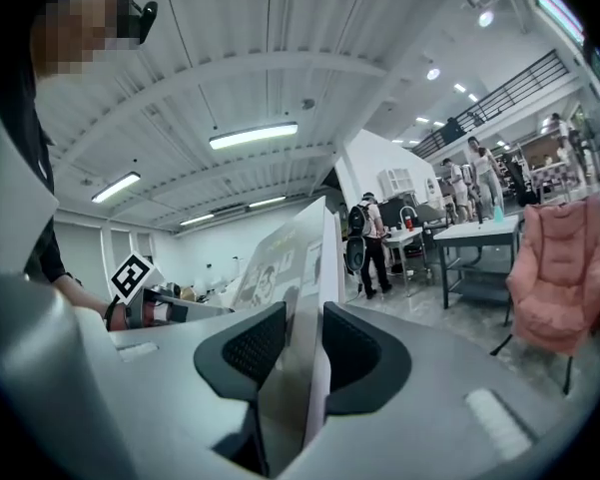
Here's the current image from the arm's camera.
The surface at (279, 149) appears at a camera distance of 103.1 in.
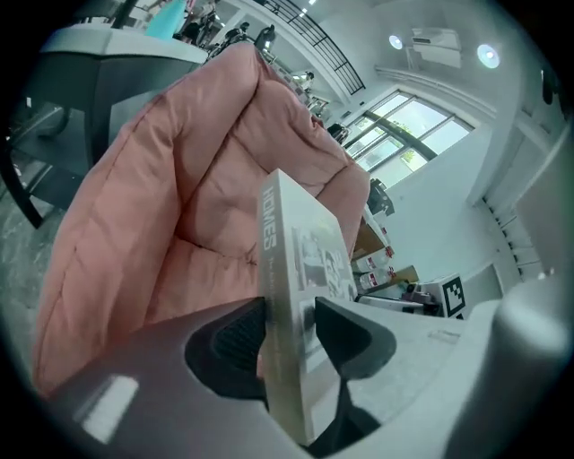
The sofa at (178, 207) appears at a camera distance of 10.0 in.
